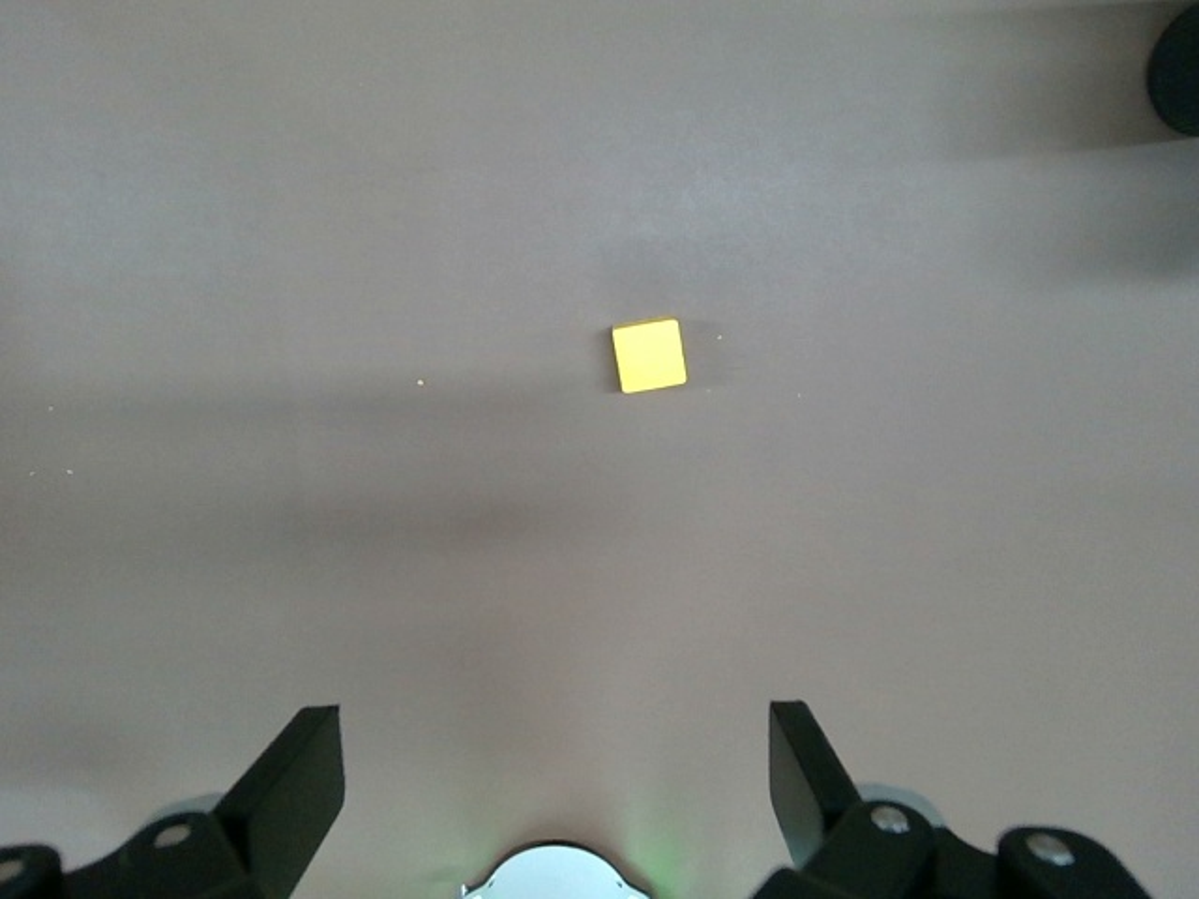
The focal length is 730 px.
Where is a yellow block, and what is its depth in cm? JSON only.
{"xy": [651, 364], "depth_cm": 55.1}
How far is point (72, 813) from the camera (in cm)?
70.2
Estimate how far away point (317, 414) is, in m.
0.606
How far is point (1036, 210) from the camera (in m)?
0.563
